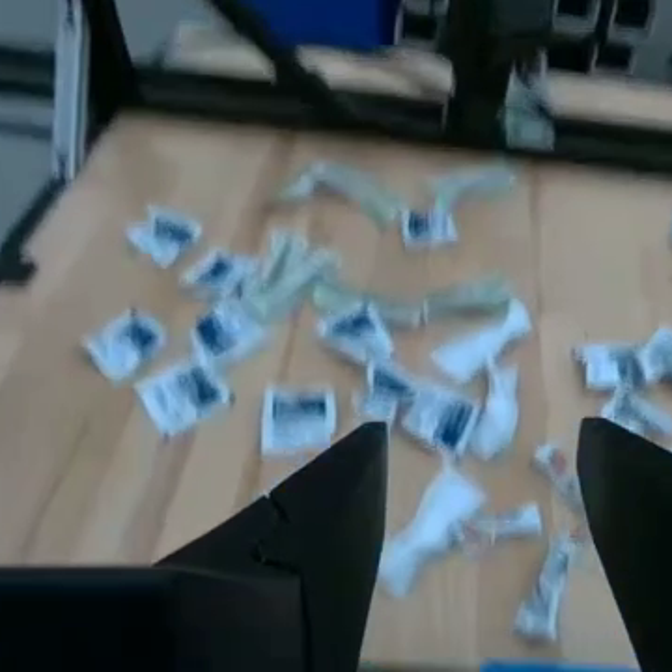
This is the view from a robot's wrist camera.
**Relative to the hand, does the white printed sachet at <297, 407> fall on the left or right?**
Left.

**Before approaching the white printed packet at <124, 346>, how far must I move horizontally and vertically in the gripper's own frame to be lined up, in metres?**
0.226 metres left, 0.100 metres down.

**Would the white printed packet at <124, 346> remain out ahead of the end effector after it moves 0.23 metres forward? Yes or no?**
Yes.

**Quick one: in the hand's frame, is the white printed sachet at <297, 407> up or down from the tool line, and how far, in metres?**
0.132 metres down.

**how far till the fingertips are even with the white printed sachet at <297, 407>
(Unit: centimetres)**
27.4 centimetres.

